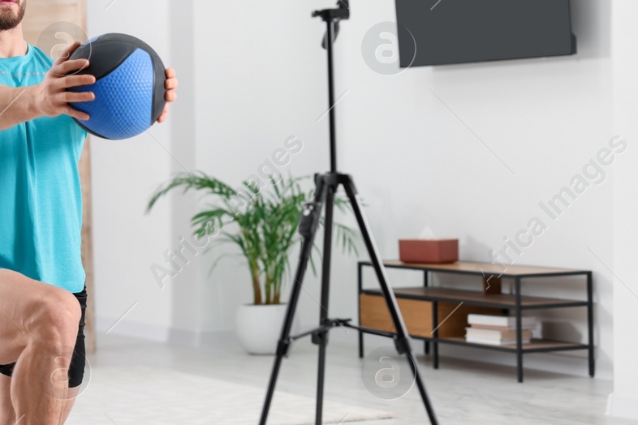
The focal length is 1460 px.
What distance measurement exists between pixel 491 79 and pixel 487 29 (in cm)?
25

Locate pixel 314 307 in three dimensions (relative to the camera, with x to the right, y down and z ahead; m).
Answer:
(-0.02, 0.45, 6.86)

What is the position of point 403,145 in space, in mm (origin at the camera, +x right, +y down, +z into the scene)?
(383, -303, 6651)

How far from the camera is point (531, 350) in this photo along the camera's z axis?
18.2 ft

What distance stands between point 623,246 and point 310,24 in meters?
2.78

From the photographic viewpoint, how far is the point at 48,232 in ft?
9.78

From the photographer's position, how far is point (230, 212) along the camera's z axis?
21.4ft

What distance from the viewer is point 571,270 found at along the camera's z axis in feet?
18.7

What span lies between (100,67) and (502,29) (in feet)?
11.6

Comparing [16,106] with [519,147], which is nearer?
[16,106]

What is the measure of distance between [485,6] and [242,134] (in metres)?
1.49

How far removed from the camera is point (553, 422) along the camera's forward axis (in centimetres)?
464

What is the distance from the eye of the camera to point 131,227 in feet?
23.9

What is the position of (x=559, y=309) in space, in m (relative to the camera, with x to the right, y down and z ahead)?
(0.95, 0.38, 5.83)

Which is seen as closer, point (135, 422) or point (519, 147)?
point (135, 422)

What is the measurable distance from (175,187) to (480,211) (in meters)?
1.52

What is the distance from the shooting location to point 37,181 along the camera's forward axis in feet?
9.72

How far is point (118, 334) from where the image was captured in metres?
7.35

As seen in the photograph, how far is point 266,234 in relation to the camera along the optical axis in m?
6.45

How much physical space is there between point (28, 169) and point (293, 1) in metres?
4.20

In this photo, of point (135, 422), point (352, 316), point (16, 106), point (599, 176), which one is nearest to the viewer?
point (16, 106)

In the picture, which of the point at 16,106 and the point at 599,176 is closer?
the point at 16,106

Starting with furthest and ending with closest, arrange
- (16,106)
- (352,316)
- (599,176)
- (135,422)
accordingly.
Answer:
1. (352,316)
2. (599,176)
3. (135,422)
4. (16,106)
